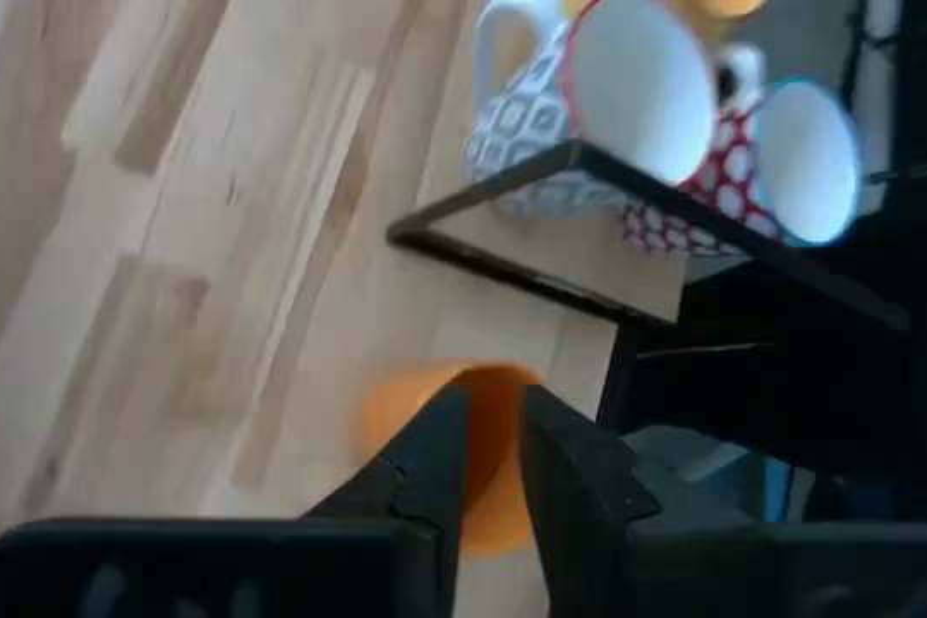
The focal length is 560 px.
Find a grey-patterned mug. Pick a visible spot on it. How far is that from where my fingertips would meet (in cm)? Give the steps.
Where the fingertips would meet: pixel (499, 411), depth: about 11.0 cm
Grey-patterned mug: pixel (613, 86), depth: about 22.2 cm
Ahead = object depth - fingertip depth = 22.2 - 11.0 = 11.2 cm
Right of the fingertips: about 5.6 cm
Down from the fingertips: about -11.0 cm
Distance = sqrt(ahead^2 + right^2 + down^2) = sqrt(11.2^2 + 5.6^2 + (-11.0)^2) = 16.7 cm
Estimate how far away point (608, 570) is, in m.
0.065
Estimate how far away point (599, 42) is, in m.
0.219
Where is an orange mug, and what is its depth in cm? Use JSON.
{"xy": [491, 380], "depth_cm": 27.0}
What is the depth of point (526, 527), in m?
0.257
